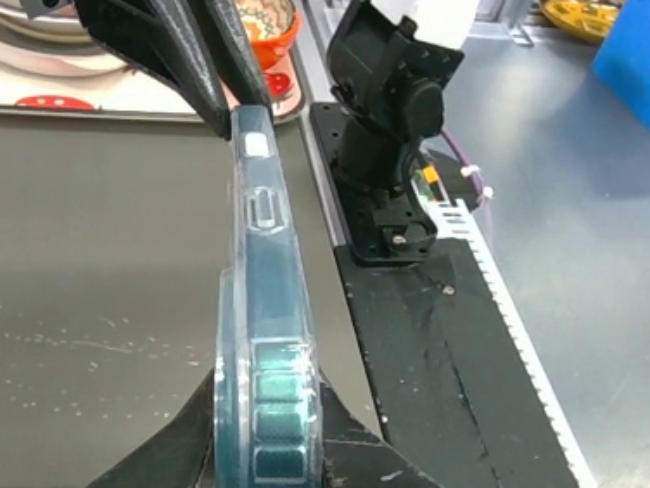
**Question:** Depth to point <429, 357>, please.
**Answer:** ~18.6 inches.

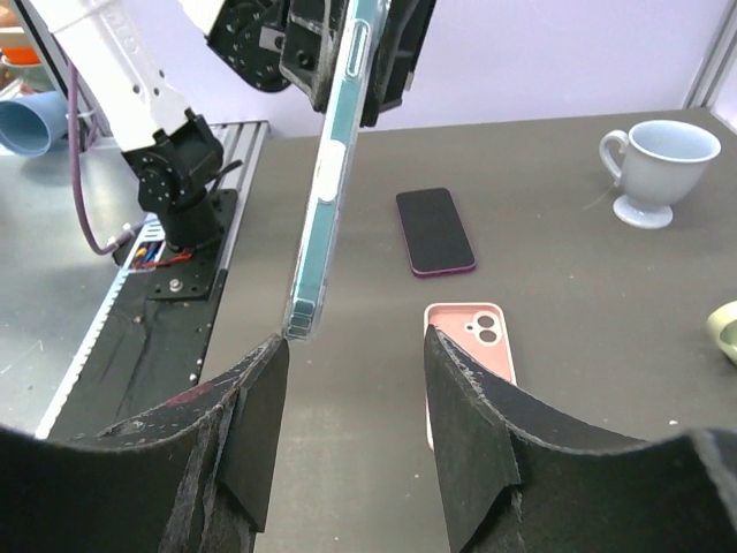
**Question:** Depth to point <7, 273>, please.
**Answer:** ~20.8 inches.

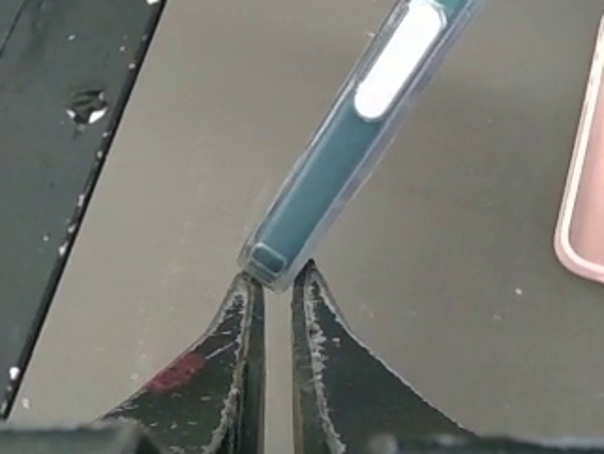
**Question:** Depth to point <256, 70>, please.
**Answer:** ~13.7 inches.

